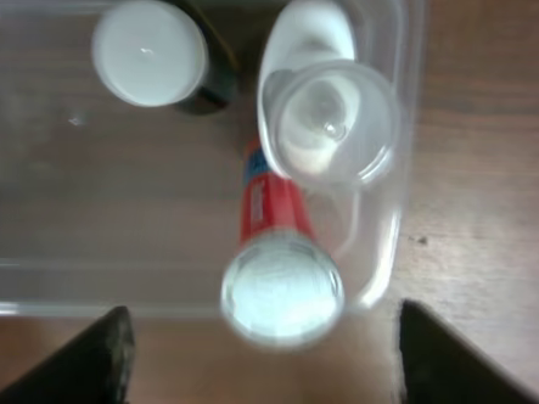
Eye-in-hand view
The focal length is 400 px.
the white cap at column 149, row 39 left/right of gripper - left
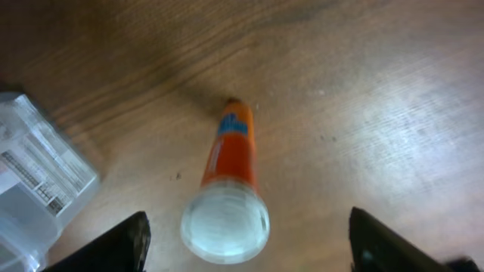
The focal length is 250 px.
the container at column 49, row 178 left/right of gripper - left
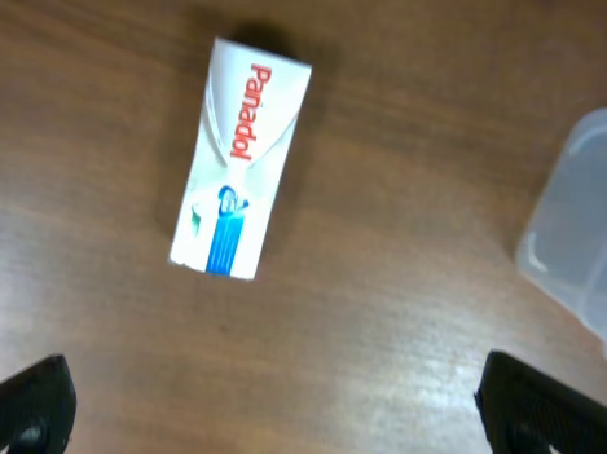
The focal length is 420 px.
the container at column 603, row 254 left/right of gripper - right
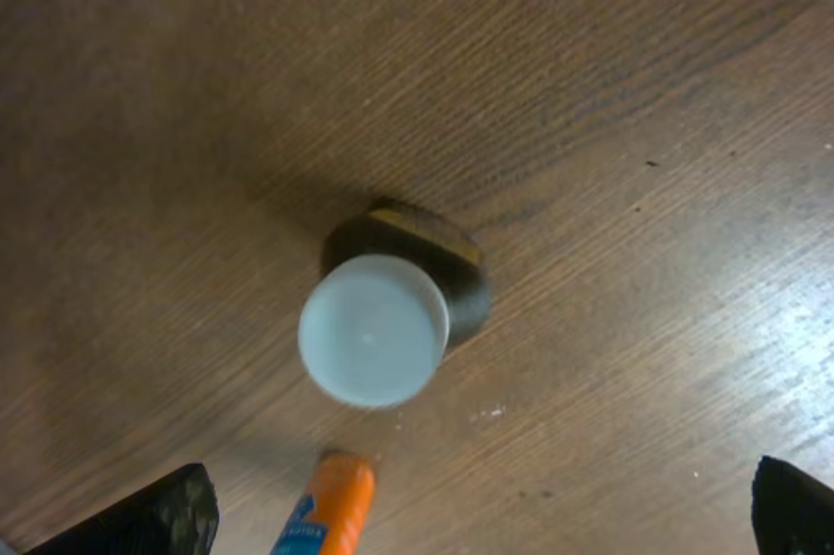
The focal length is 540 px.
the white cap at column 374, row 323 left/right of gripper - left
